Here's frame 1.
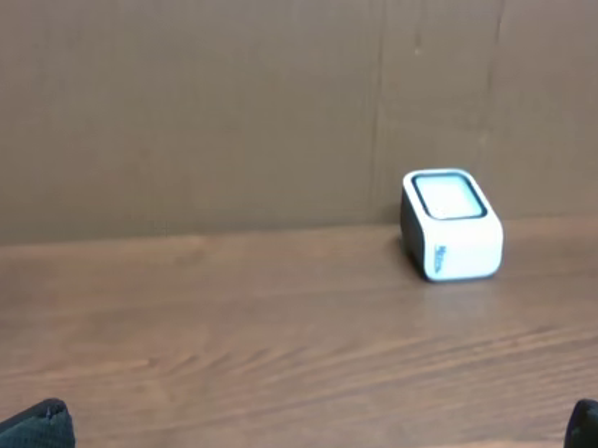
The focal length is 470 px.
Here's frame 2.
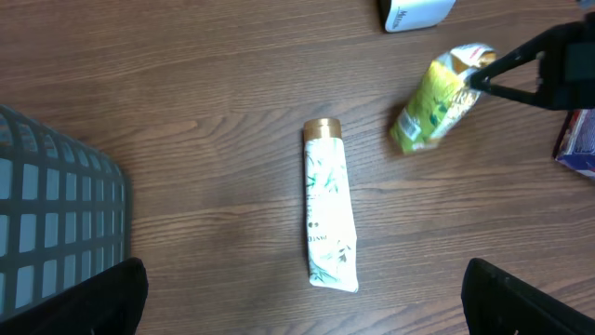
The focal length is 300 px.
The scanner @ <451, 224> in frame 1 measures 11.2 centimeters across.
